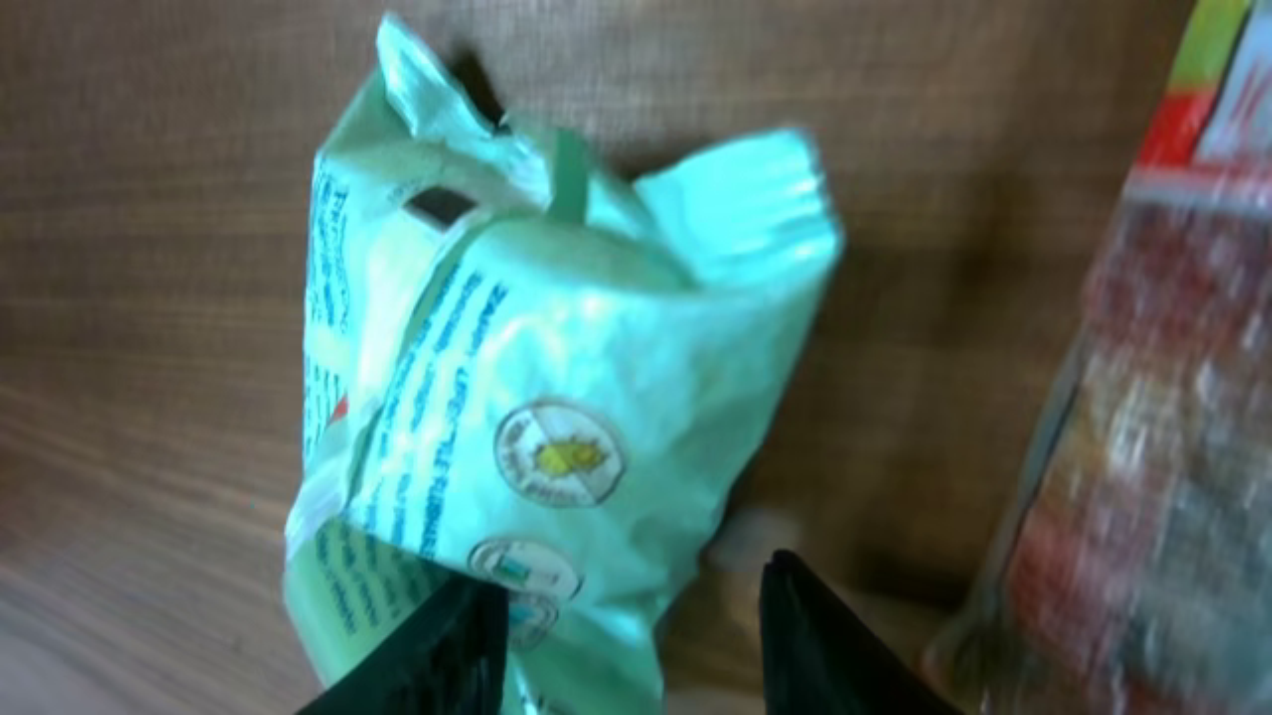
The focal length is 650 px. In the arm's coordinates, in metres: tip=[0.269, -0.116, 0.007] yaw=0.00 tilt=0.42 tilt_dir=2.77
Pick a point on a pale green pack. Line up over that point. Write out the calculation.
Pale green pack: at (559, 314)
Spot straight below the gripper: (632, 586)
Gap right in the picture ≈ -0.001 m
Gap up in the picture ≈ 0.045 m
Picture right, in the arm's axes = (cos(yaw), sin(yaw)) = (cos(0.00), sin(0.00)) = (1.000, 0.000)
Picture up, in the arm's axes = (-sin(yaw), cos(yaw)) = (0.000, 1.000)
Move = gap right * picture right + gap up * picture up = -0.001 * (1.000, 0.000) + 0.045 * (0.000, 1.000) = (-0.001, 0.045) m
New position = tip + move = (0.269, -0.116) + (-0.001, 0.045) = (0.268, -0.071) m
Distance to move = sqrt((-0.001)^2 + 0.045^2) = 0.045 m
Lined up already (within 0.02 m)? 0.045 >= 0.02, so no
